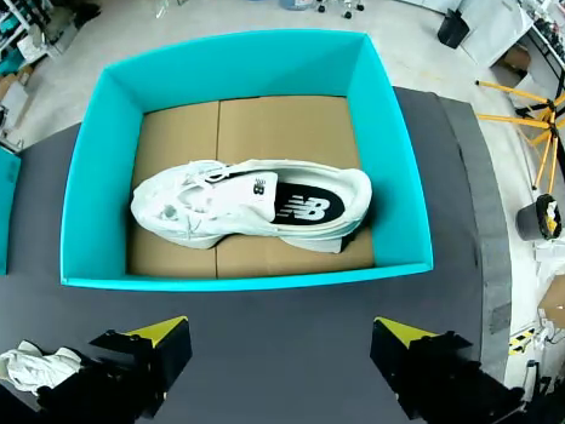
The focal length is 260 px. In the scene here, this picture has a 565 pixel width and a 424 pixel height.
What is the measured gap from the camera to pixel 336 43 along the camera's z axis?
0.907 ft

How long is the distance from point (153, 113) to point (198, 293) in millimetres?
314

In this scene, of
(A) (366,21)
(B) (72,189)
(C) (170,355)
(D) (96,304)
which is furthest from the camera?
(A) (366,21)

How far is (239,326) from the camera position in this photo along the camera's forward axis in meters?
0.309

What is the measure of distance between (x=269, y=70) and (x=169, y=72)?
146 millimetres

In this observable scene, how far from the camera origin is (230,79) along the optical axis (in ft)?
1.111

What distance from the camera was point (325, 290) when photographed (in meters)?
0.321

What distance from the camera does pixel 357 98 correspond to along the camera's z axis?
1.111ft

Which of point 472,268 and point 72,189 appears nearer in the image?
point 72,189

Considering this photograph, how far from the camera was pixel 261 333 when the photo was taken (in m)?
0.307

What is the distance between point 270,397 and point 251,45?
0.472 metres

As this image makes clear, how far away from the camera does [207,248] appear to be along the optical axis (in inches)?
12.94

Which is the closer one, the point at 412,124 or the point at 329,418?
the point at 329,418

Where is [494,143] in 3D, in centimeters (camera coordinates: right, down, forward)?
(144.0, -50.1, 125.3)

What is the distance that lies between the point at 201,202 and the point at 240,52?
0.208m

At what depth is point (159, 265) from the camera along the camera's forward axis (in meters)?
0.325

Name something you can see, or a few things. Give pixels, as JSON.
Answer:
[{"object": "shoe", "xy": [26, 364]}]

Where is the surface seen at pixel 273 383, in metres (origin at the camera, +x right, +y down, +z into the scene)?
(-0.012, 0.231, 0.289)
